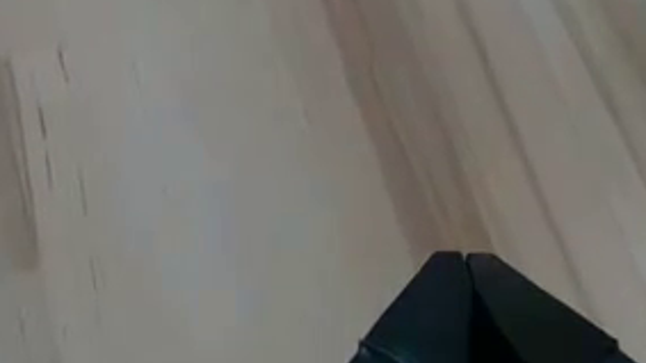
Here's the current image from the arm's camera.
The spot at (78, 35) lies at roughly 259 mm from the camera.
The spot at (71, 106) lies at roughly 251 mm from the camera.
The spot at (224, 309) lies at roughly 233 mm from the camera.
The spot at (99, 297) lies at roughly 232 mm from the camera.
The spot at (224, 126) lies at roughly 252 mm from the camera.
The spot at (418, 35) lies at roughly 267 mm from the camera.
